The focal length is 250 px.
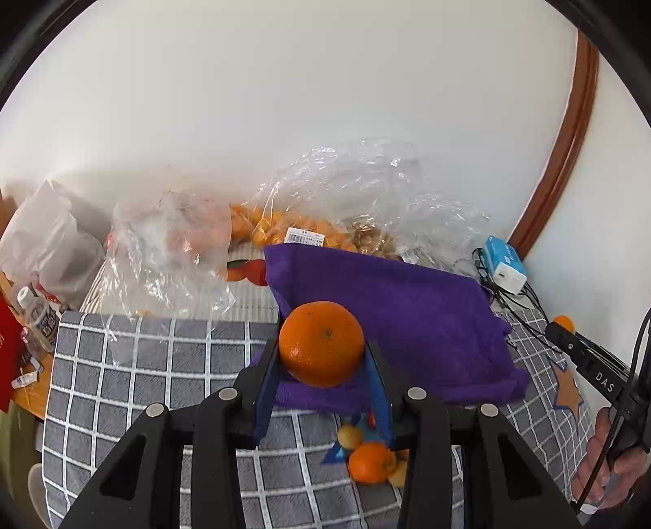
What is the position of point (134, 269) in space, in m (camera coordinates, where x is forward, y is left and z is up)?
(0.235, 0.221, 0.014)

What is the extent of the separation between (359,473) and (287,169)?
38.8 cm

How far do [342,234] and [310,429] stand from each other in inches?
11.19

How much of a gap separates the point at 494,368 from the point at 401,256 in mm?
232

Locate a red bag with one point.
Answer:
(8, 354)

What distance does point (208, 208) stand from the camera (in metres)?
0.324

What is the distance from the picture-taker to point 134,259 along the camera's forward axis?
0.779 ft

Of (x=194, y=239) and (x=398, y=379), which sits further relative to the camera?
(x=194, y=239)

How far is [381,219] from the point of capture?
0.415 metres

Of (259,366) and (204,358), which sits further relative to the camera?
(204,358)

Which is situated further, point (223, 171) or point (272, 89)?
point (223, 171)

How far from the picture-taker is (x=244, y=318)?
0.924 feet

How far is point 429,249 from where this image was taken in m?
0.410

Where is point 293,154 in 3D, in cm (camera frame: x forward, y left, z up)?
(37.2, 4.6, 21.0)

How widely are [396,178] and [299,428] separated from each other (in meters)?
0.404

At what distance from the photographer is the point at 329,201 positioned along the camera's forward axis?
39.0cm

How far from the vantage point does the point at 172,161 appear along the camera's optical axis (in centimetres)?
33.3

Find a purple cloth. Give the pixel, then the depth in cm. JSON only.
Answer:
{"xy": [407, 325], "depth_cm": 32.3}

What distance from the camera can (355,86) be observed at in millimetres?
303
